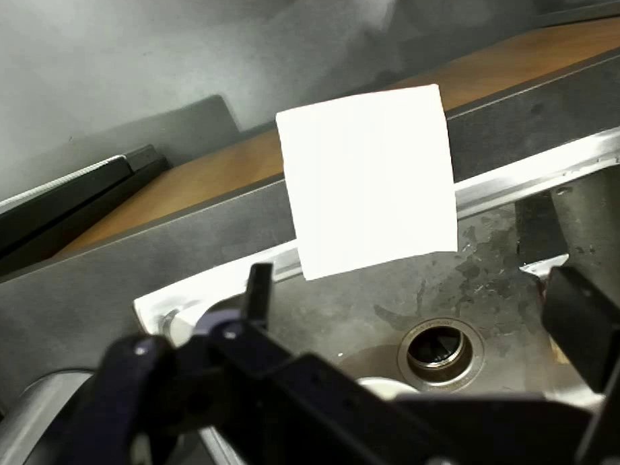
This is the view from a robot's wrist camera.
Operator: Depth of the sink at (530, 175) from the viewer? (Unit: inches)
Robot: 16.9 inches.
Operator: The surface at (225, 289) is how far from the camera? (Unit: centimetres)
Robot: 47.1 centimetres.
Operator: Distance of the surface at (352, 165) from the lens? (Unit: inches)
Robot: 16.8 inches.
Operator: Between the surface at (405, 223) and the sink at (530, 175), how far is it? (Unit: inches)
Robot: 4.6 inches.
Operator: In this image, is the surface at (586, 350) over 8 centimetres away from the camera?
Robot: Yep.
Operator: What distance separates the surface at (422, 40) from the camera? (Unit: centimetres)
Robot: 116.8 centimetres.
